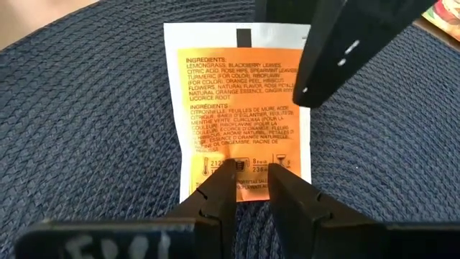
> How far apart are the jaw tips and the orange-and-white paper tea sachet at [241, 118] (inches)? No need to be exact. Say it as you would aloud.
One inch.
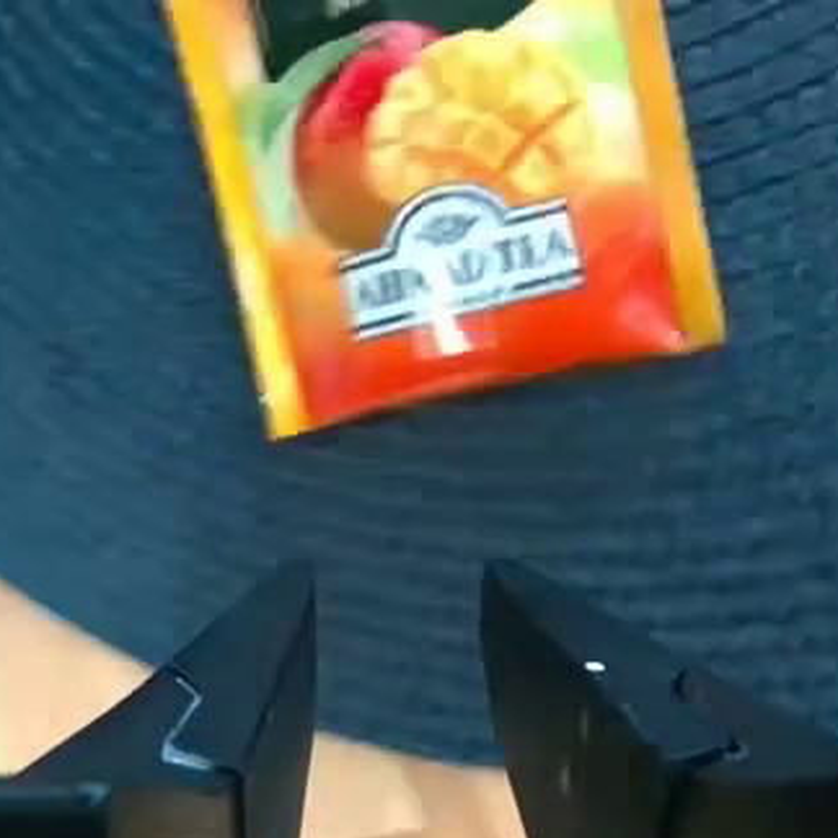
> How far apart are the jaw tips and the mango tea sachet at [448, 192] (inches)? No need to be exact. Say it as you would aloud.
Two inches.
